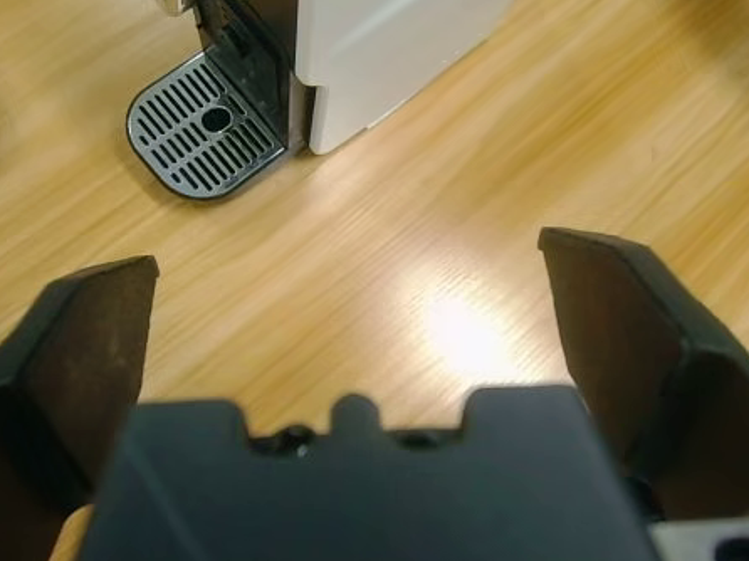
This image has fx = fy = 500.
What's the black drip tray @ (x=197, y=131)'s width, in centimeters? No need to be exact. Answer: 7 centimeters
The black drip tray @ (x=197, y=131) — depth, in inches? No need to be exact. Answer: 12 inches
